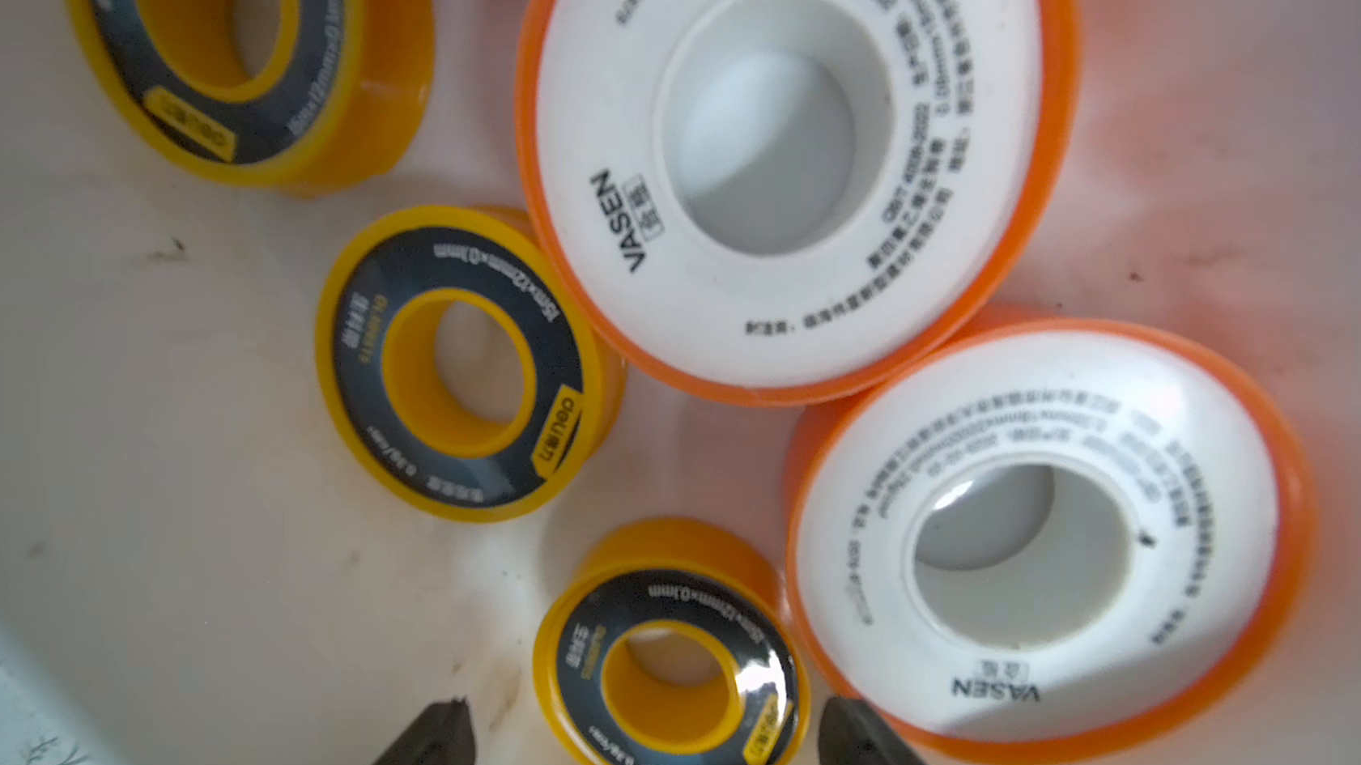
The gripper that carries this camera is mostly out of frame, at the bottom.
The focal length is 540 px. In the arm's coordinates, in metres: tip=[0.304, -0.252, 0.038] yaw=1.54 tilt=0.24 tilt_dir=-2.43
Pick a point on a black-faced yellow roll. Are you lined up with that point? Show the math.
Black-faced yellow roll: at (473, 469)
Going straight down, the gripper lands at: (678, 638)
Offset right in the image ≈ -0.038 m
Offset up in the image ≈ 0.039 m
Image right, in the arm's axes = (cos(yaw), sin(yaw)) = (cos(1.54), sin(1.54)) = (0.031, 1.000)
Image up, in the arm's axes = (-sin(yaw), cos(yaw)) = (-1.000, 0.031)
Move = offset right × image right + offset up × image up = -0.038 × (0.031, 1.000) + 0.039 × (-1.000, 0.031) = (-0.040, -0.037) m
Goal = tip + move = (0.304, -0.252) + (-0.040, -0.037) = (0.264, -0.289) m
Distance to move = √((-0.040)² + (-0.037)²) = 0.054 m
Lined up (within 0.02 m)? 0.054 ≥ 0.02, so no
